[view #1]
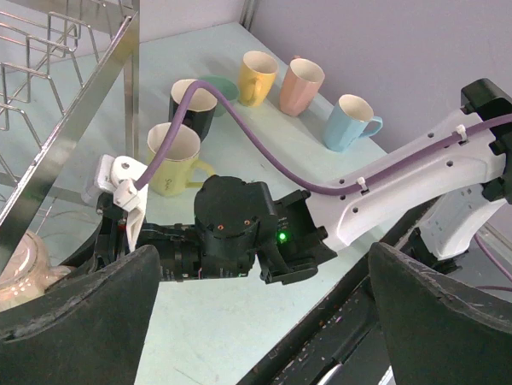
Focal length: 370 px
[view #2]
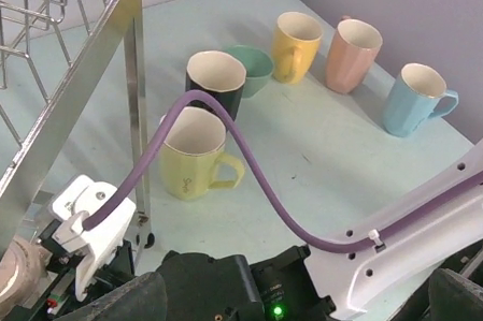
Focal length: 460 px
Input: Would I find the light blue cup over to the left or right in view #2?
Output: Right.
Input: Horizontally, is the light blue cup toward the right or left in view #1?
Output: Right.
